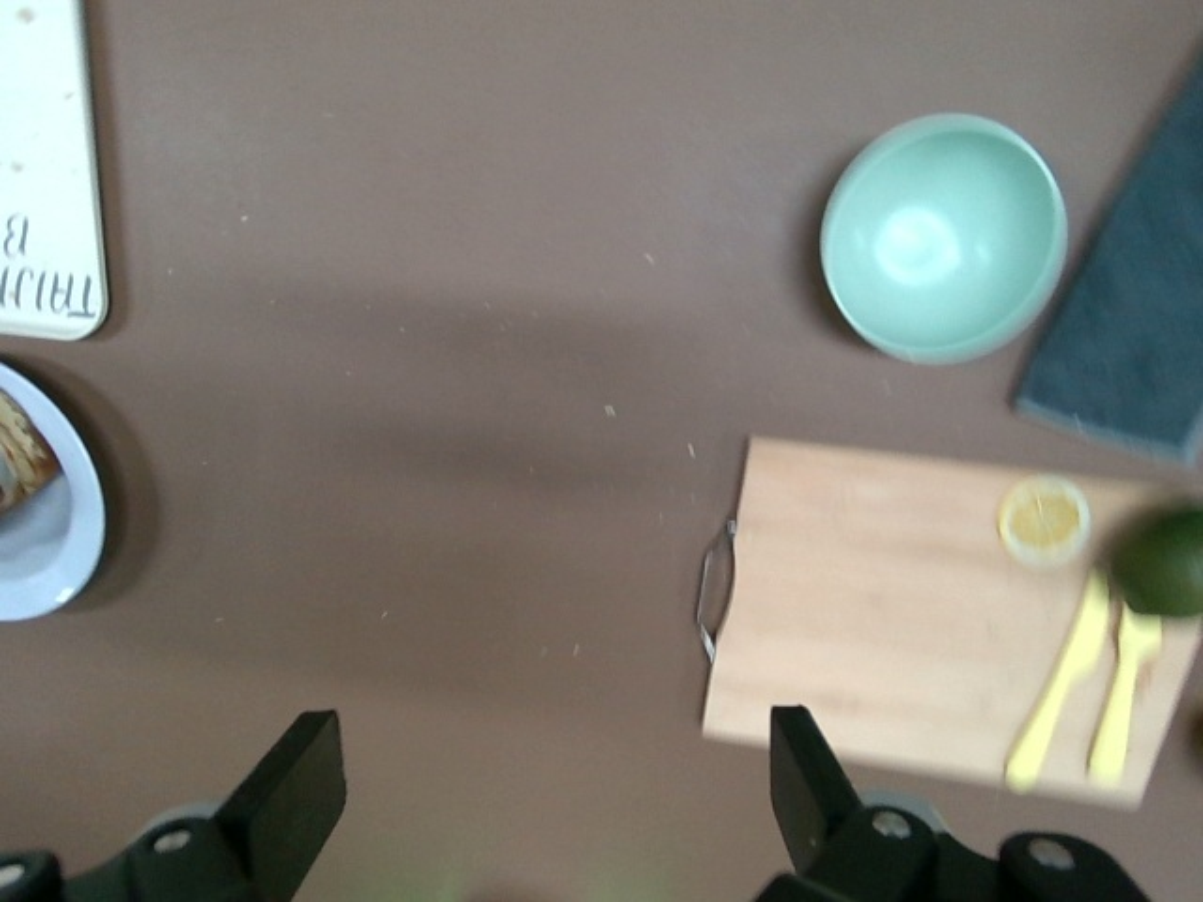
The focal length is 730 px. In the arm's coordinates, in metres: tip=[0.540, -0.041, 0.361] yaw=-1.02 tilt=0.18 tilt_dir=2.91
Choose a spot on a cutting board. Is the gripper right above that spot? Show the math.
Cutting board: at (884, 611)
Going straight down, the gripper lands at: (652, 412)
Gap right in the image ≈ 0.170 m
Gap up in the image ≈ -0.143 m
Image right, in the arm's axes = (cos(yaw), sin(yaw)) = (cos(-1.02), sin(-1.02)) = (0.523, -0.852)
Image up, in the arm's axes = (-sin(yaw), cos(yaw)) = (0.852, 0.523)
Move = gap right × image right + gap up × image up = 0.170 × (0.523, -0.852) + (-0.143) × (0.852, 0.523) = (-0.033, -0.220) m
Goal = tip + move = (0.540, -0.041) + (-0.033, -0.220) = (0.507, -0.261) m
Length of the move = √((-0.033)² + (-0.220)²) = 0.222 m
Lined up (within 0.02 m)? 0.222 ≥ 0.02, so no
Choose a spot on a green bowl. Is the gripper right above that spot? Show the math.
Green bowl: at (946, 230)
Going straight down, the gripper lands at: (652, 412)
Gap right in the image ≈ 0.186 m
Gap up in the image ≈ 0.122 m
Image right, in the arm's axes = (cos(yaw), sin(yaw)) = (cos(-1.02), sin(-1.02)) = (0.523, -0.852)
Image up, in the arm's axes = (-sin(yaw), cos(yaw)) = (0.852, 0.523)
Move = gap right × image right + gap up × image up = 0.186 × (0.523, -0.852) + 0.122 × (0.852, 0.523) = (0.201, -0.095) m
Goal = tip + move = (0.540, -0.041) + (0.201, -0.095) = (0.741, -0.136) m
Length of the move = √(0.201² + (-0.095)²) = 0.222 m
Lined up (within 0.02 m)? 0.222 ≥ 0.02, so no
